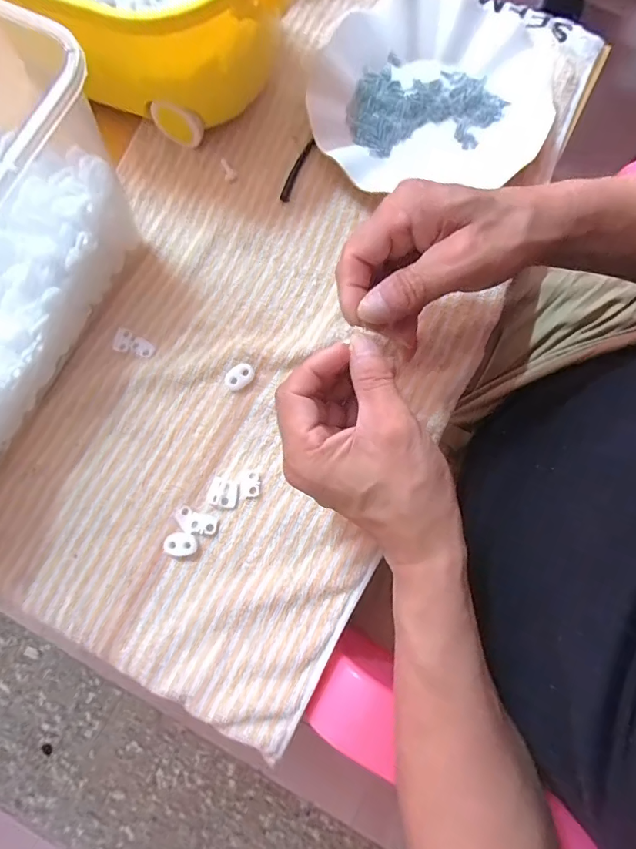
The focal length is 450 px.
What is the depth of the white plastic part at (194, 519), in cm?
31.1
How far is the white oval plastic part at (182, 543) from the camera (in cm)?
30.9
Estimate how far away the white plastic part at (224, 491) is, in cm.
31.3
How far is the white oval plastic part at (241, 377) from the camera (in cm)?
32.7
